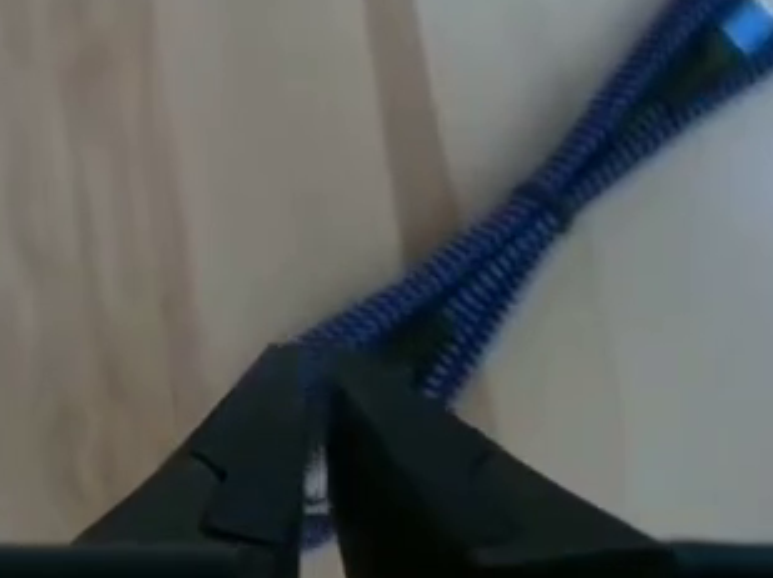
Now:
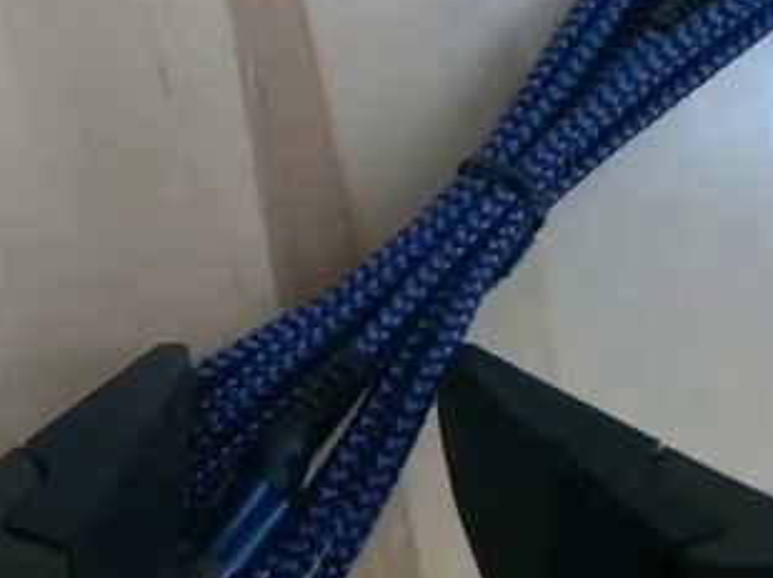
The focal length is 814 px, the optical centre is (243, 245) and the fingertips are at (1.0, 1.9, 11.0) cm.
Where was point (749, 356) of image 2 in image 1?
[764, 317]
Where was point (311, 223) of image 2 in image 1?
[425, 197]
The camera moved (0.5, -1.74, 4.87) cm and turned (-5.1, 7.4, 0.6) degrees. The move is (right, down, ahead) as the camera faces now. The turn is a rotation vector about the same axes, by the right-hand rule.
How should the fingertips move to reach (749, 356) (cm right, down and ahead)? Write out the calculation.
In image 1: (764, 317)
Lens distortion: small
Without the rotation = (764, 317) rotated by (5.1, -7.4, -0.6) degrees = (625, 237)
Shift in x = 625 − 749 = -124 px
Pixels from centre = 625 − 243 = 382 px
Depth = (focal length × move right − pixels from centre × move ahead) / shift = (814 × 0.5 − 382 × 4.87) / (-124) = (407 − 1860.34) / (-124) = -1453.34 / (-124) = 11.7 cm
Right of the camera = (x − centre x) × depth / focal length = (749 − 243) × 11.7 / 814 = 7.3 cm
Down from the camera = (y − centre y) × depth / focal length = (356 − 245) × 11.7 / 814 = 1.6 cm
From the fingertips = (right, down, depth) − fingertips = (7.3, 1.6, 11.7) − (1.0, 1.9, 11.0) = (6.3, -0.3, 0.7) cm
Would closing now pinch that exact spot? no
